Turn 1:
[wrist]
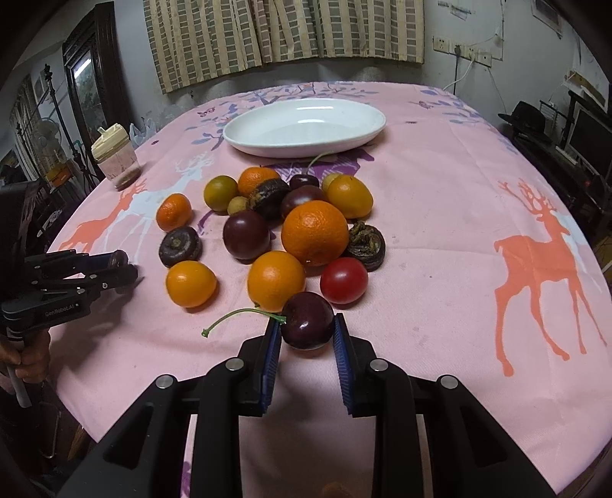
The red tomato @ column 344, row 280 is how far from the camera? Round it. The camera is 14 centimetres from the red tomato @ column 344, row 280.
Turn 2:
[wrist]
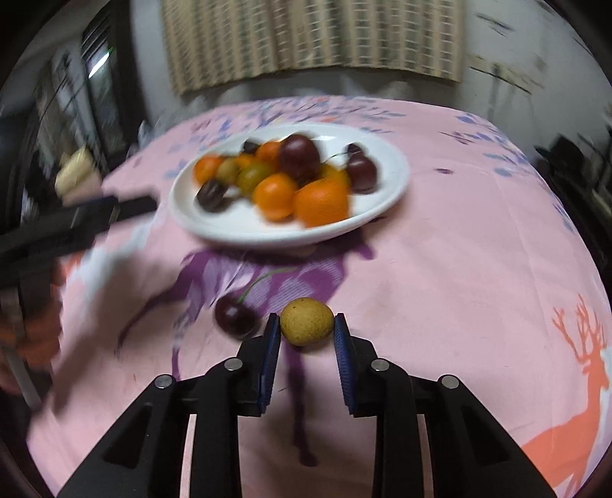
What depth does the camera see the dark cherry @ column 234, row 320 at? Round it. 13 centimetres.
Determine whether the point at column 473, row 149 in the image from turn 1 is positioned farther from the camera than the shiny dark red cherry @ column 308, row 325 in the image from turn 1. Yes
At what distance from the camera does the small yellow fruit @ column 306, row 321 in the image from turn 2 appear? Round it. The camera is 11 centimetres from the small yellow fruit @ column 306, row 321 in the image from turn 2.
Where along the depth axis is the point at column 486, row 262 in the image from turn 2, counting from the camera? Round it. It's roughly 16 centimetres from the lens.
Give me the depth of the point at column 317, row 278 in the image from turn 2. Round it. Somewhere near 17 centimetres.
